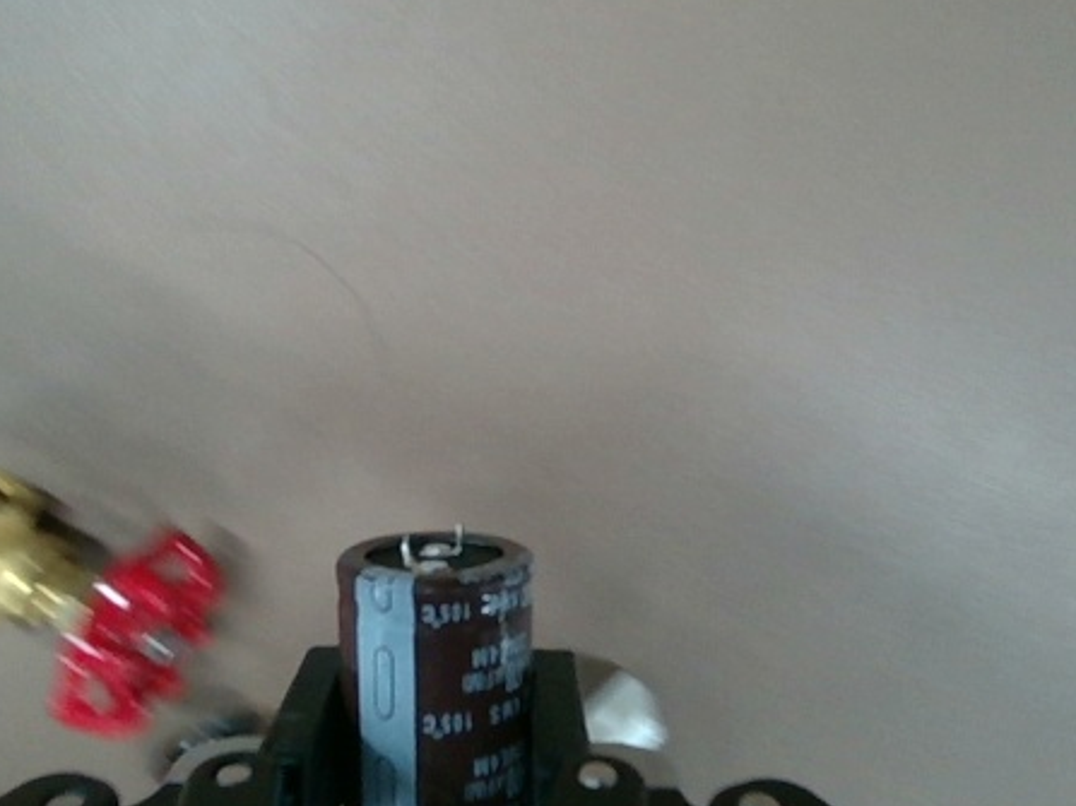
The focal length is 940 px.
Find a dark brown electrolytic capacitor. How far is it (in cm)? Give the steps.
Location: (441, 662)
Edge pixels: (350, 707), (528, 707)
Size in pixels = 528 - 350 = 178 px
Real size ≈ 2.7 cm
Distance from the camera = focal length * real size / size in pixels = 940 * 2.7 / 178 = 14.3 cm
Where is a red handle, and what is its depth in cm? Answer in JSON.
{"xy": [136, 626], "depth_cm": 21.0}
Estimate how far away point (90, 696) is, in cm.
21.0
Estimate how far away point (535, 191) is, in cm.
24.1
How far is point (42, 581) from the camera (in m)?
0.226
